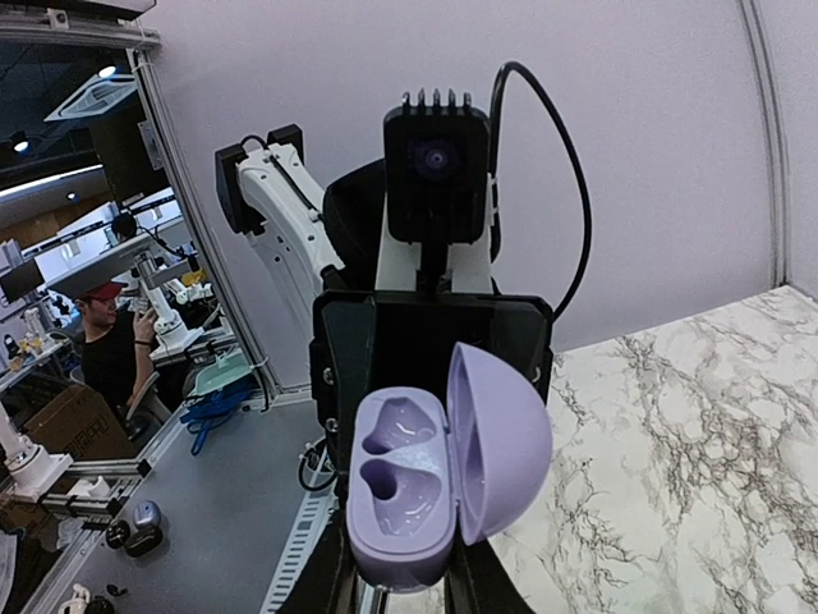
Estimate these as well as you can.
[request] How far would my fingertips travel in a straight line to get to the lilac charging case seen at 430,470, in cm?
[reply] 2.4 centimetres.
